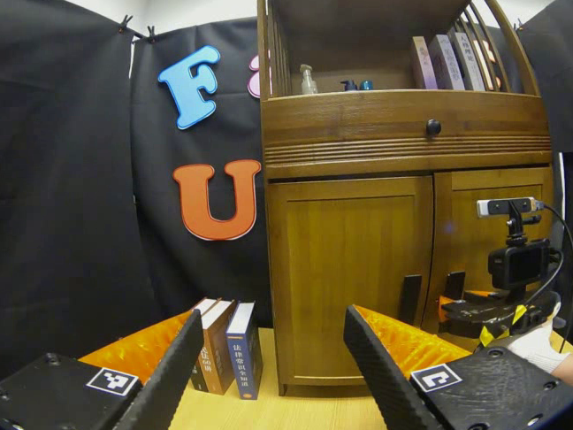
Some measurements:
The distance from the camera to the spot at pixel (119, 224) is 34.2 inches.
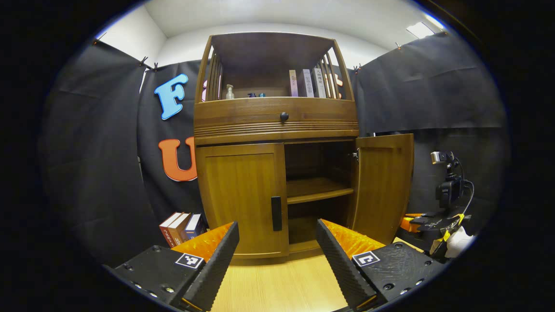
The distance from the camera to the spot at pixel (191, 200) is 34.2 inches.
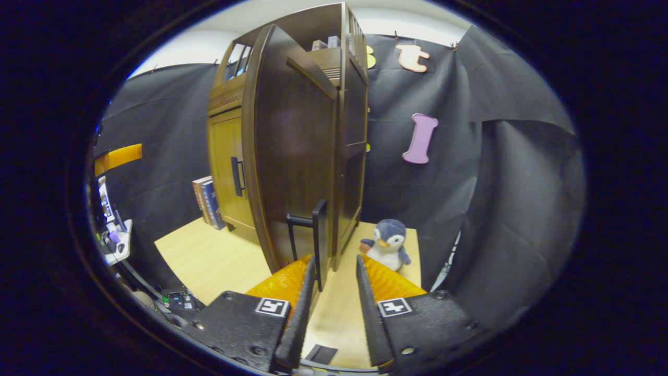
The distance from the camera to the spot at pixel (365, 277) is 4.1 inches.
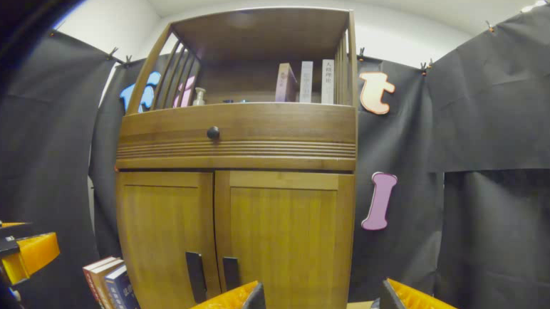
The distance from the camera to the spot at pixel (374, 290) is 34.3 inches.
